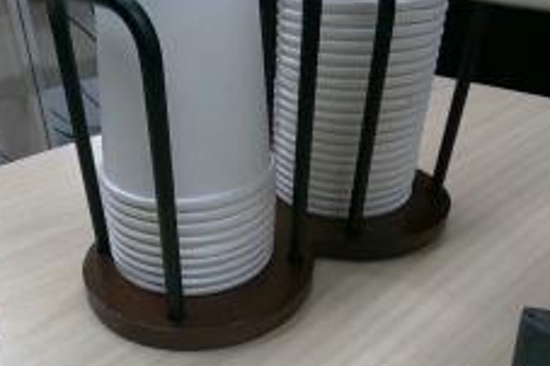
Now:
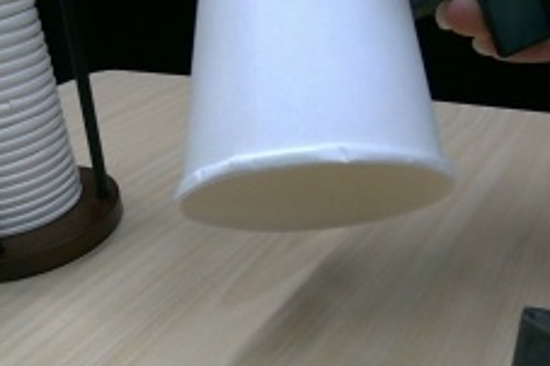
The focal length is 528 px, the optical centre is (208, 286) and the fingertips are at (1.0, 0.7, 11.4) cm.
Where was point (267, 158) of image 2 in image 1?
out of view
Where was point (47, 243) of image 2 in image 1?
[392, 230]
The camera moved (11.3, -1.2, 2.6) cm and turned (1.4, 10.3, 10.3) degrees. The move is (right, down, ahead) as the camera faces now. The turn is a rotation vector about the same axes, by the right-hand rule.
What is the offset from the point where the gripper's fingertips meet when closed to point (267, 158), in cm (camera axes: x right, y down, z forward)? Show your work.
Match in image 1: out of view, so can't triangulate
Estimated depth ≈ 12.6 cm
Right of the camera = (x - centre x) · depth / focal length = (267 - 208) · 12.6 / 528 = 1.4 cm
Down from the camera = (y - centre y) · depth / focal length = (158 - 286) · 12.6 / 528 = -3.1 cm
Offset = (right, down, depth) - fingertips = (1.4, -3.1, 12.6) - (1.0, 0.7, 11.4) = (0.4, -3.8, 1.2) cm
Would closing now pinch that exact spot? no
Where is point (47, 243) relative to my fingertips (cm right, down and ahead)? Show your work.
Match in image 1: (392, 230)
Lens distortion: small
Without the rotation = (392, 230) rotated by (-1.4, -10.3, -10.3) degrees = (280, 223)
Disparity in x = 280 - 47 = 233 px
Pixels from centre = 280 - 208 = 72 px
Depth = (focal length · move right - pixels from centre · move ahead) / disparity = (528 · 11.3 - 72 · 2.6) / 233 = (5966.4 - 187.2) / 233 = 5779.2 / 233 = 24.8 cm
Right of the camera = (x - centre x) · depth / focal length = (47 - 208) · 24.8 / 528 = -7.6 cm
Down from the camera = (y - centre y) · depth / focal length = (243 - 286) · 24.8 / 528 = -2.0 cm
Offset = (right, down, depth) - fingertips = (-7.6, -2.0, 24.8) - (1.0, 0.7, 11.4) = (-8.6, -2.7, 13.4) cm
Would closing now pinch that exact spot? no
